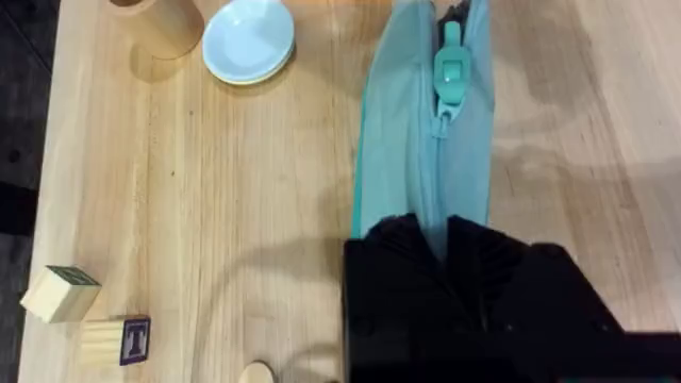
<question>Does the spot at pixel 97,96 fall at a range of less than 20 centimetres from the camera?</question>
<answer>nope</answer>
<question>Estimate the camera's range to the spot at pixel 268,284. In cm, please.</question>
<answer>about 27.8 centimetres</answer>
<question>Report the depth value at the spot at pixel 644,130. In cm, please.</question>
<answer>about 26.6 centimetres</answer>
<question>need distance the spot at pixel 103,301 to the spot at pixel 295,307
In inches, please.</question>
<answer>about 5.9 inches</answer>
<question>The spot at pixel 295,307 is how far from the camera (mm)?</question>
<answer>about 271 millimetres</answer>
